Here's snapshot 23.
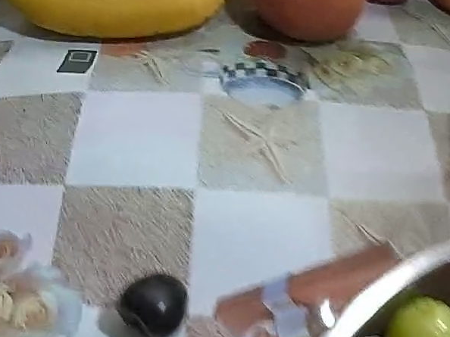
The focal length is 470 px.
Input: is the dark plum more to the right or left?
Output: left
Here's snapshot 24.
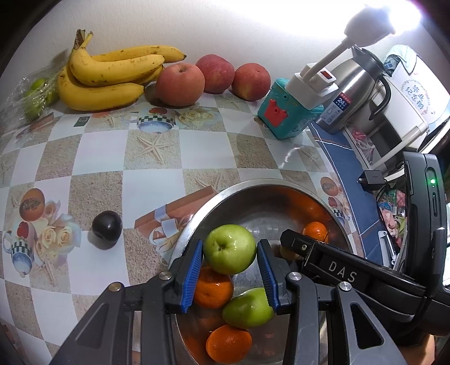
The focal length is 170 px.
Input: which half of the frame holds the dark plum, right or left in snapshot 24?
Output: left
